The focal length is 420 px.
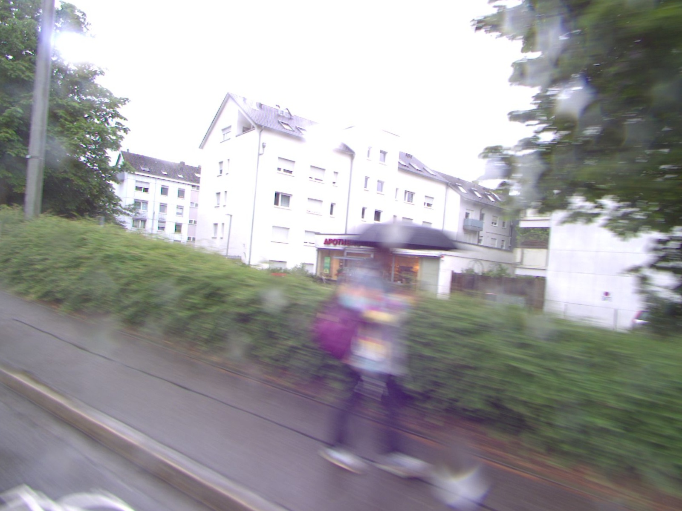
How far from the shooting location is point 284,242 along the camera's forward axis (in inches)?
1460

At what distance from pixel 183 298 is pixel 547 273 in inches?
883

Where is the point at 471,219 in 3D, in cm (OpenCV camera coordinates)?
(1525, -410, 4908)

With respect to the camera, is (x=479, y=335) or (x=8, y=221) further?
(x=8, y=221)

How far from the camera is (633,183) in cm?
419

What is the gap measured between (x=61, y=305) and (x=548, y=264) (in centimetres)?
2299

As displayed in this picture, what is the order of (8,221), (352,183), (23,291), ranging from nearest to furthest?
(23,291) < (8,221) < (352,183)

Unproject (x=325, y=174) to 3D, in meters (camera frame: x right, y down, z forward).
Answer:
(-1.48, -7.27, 39.54)

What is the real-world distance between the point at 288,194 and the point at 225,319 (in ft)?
108

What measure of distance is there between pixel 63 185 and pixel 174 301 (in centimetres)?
2232

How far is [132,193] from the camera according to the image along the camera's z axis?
215 ft

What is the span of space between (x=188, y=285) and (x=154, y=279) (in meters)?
0.63

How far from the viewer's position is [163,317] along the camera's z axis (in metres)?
5.71

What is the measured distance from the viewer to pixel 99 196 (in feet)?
76.9

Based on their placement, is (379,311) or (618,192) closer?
(379,311)

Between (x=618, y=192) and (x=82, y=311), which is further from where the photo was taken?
(x=82, y=311)

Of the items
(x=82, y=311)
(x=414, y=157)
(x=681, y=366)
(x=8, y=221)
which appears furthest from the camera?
(x=8, y=221)

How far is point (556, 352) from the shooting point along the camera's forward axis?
3.49m

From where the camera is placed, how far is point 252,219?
3503 cm

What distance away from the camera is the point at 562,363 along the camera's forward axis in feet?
11.1

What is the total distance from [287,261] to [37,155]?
27.1m

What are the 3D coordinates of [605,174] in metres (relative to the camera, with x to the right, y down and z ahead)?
(2.73, -0.80, 4.29)

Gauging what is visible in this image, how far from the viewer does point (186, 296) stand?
17.8 ft
